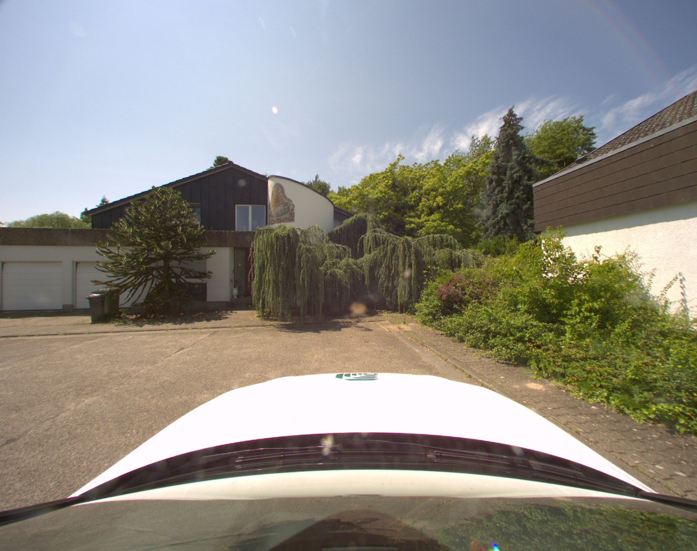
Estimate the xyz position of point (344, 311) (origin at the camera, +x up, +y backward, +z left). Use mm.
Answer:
(-1364, -9628, 317)

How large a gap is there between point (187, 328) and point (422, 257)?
869 centimetres

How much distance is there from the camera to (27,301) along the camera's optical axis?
37.1 feet

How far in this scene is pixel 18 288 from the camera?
1127 centimetres

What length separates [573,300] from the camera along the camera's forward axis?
154 inches

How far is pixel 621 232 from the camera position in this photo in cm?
590

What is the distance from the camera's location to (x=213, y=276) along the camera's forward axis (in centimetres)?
1220

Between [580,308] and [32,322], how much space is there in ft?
54.1

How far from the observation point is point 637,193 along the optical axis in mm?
5450

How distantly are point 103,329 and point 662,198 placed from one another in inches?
581

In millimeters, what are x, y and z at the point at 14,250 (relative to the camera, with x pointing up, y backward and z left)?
(982, -11111, 14449)

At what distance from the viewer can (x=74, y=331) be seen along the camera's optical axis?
8.09 m

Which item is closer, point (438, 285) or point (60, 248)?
point (438, 285)

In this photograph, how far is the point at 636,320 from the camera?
422cm

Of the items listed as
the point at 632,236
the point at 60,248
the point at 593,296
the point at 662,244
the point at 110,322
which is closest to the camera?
the point at 593,296

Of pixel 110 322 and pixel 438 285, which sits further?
pixel 110 322

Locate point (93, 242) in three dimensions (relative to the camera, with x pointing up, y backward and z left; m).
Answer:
(1.34, -11.43, 11.38)

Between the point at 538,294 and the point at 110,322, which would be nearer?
the point at 538,294

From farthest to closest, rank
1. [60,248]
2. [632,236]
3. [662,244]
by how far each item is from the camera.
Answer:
[60,248] → [632,236] → [662,244]

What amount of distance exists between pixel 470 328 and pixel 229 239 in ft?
35.8

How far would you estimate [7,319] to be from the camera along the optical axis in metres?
10.3

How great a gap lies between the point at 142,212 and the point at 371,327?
9.46 m

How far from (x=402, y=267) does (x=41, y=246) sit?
15324mm
